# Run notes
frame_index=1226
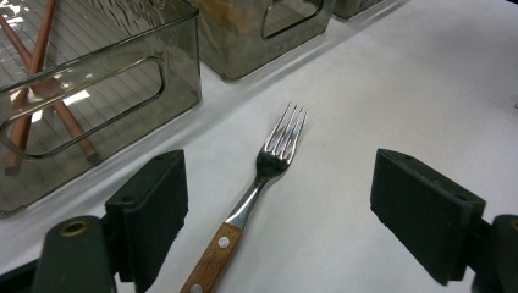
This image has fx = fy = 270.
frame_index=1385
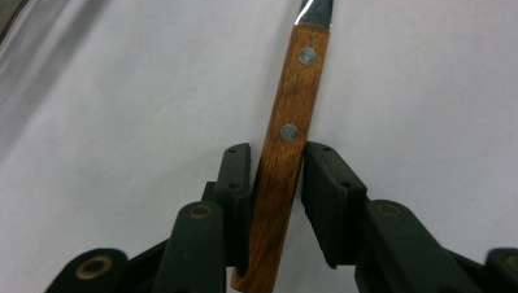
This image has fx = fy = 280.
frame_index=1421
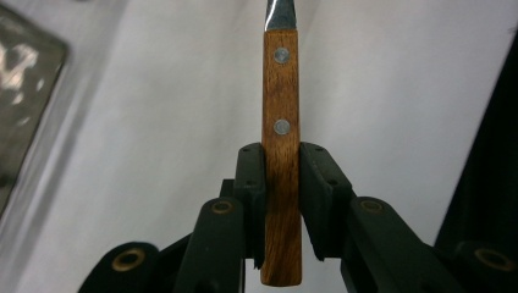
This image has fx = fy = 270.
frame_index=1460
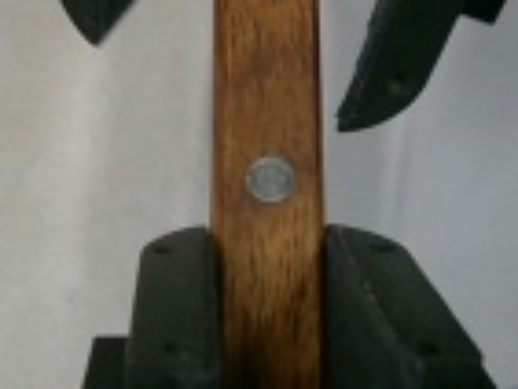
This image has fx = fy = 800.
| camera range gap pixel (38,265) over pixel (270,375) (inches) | 2.7 |
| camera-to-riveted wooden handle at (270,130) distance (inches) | 3.4 |
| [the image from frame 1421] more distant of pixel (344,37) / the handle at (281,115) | pixel (344,37) |
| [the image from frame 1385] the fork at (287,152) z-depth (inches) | 3.5 |
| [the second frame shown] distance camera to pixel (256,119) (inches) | 4.3 |
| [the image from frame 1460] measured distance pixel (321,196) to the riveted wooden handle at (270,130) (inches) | 0.4 |
